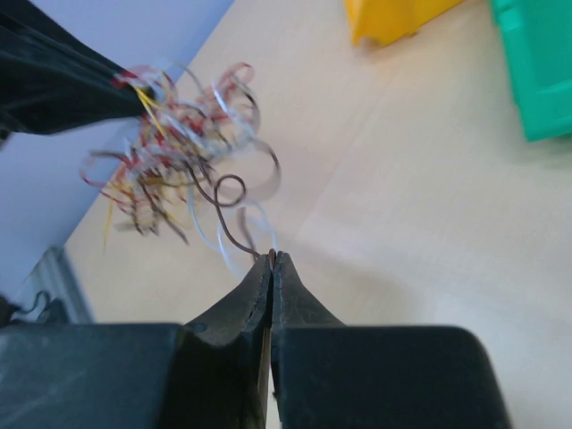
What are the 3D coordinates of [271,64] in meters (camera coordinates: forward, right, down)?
(0.502, -0.024, -0.217)

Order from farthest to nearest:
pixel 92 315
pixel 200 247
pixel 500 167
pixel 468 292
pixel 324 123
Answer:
pixel 92 315 > pixel 200 247 > pixel 324 123 > pixel 500 167 > pixel 468 292

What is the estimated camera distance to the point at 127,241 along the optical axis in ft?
1.72

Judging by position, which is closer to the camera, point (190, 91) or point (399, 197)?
point (399, 197)

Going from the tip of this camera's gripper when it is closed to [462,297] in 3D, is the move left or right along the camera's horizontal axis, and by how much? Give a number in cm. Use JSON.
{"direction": "right", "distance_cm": 11.4}

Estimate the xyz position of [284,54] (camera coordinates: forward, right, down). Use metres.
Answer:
(0.494, -0.004, -0.229)

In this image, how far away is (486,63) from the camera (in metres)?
0.28

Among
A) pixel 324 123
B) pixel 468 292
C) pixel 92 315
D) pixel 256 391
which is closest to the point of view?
pixel 256 391

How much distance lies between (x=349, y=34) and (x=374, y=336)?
45.6cm

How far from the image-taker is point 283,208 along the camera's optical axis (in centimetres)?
35.1

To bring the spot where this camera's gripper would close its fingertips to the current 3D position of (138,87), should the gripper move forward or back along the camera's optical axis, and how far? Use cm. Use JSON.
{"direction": "forward", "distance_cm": 4.0}

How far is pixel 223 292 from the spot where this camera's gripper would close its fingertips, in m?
0.21

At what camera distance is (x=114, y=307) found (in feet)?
1.51

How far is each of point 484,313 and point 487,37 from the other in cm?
23.3

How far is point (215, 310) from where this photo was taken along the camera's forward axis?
0.287 feet

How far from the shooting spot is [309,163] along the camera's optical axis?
0.36 m

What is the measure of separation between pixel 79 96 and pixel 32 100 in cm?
2.9

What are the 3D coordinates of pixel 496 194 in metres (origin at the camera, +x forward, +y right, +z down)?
(0.233, 0.139, -0.015)

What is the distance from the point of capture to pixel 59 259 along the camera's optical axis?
0.66m

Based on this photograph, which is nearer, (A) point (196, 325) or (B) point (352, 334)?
(B) point (352, 334)

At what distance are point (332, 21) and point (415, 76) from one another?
0.634ft

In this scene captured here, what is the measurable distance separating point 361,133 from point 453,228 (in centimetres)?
13.5

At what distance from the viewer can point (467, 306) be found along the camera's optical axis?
214 mm

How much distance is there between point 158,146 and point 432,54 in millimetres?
270

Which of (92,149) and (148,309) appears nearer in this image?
(148,309)

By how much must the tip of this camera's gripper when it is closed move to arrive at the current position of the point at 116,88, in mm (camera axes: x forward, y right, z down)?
(36, -85, -87)

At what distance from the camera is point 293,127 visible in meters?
0.40
